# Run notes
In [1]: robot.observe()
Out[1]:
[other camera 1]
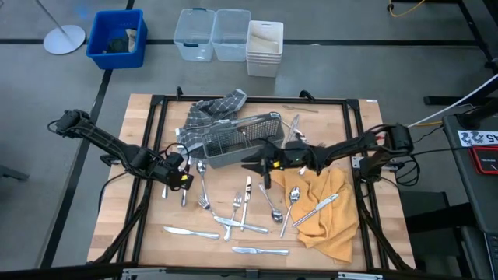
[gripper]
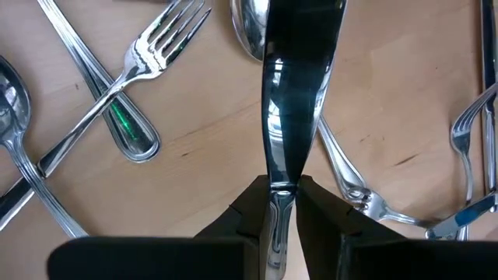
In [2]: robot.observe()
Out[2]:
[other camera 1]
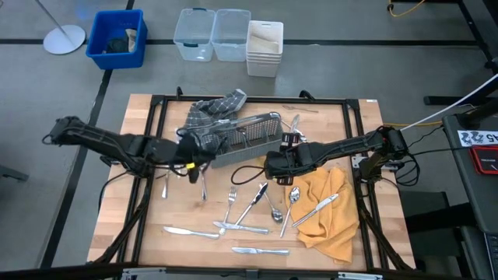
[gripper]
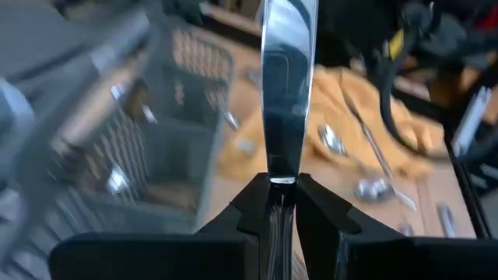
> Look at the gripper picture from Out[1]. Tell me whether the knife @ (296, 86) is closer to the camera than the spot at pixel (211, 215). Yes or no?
Yes
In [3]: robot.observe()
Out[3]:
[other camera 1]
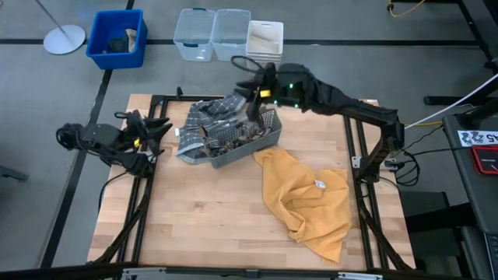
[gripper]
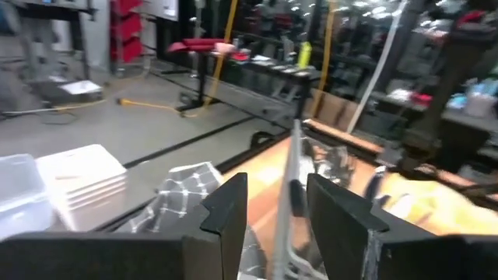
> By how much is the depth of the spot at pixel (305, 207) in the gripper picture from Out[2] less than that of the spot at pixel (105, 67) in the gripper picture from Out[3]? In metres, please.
3.746 meters
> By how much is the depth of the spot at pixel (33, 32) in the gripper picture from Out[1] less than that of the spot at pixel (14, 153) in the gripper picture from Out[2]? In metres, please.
0.166 meters
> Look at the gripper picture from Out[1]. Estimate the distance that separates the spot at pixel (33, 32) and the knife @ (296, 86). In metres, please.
0.128 meters
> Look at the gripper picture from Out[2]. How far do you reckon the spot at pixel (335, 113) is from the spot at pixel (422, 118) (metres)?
0.273 meters
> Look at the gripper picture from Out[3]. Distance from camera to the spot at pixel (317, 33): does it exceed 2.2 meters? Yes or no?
Yes
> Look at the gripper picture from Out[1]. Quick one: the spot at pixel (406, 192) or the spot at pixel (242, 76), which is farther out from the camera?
The spot at pixel (406, 192)
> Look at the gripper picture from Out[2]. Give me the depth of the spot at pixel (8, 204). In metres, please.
0.262 meters
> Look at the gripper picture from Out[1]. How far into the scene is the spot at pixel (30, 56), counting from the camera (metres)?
0.119 meters
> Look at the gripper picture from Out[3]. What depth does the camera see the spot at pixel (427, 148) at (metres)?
0.678 meters
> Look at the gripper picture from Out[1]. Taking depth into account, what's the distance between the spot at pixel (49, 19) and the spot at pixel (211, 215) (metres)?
0.134 meters
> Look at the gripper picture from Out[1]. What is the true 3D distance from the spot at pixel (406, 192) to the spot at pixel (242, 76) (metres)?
0.179 meters
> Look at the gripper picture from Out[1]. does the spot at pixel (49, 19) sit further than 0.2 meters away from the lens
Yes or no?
No
